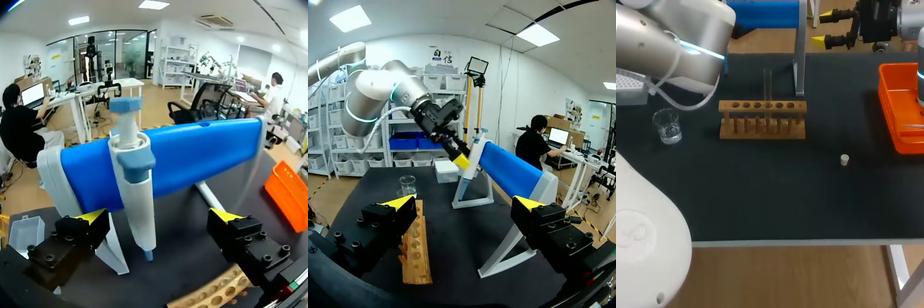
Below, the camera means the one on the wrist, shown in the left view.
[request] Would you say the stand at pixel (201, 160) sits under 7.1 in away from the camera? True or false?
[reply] true
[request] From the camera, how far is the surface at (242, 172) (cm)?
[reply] Estimated at 44 cm.
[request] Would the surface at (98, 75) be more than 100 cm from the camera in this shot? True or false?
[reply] true
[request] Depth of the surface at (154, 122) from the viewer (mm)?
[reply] I'd say 2259 mm.
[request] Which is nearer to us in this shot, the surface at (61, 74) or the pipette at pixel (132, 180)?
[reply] That's the pipette at pixel (132, 180).
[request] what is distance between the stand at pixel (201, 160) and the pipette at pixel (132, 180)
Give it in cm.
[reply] Straight line: 9 cm.
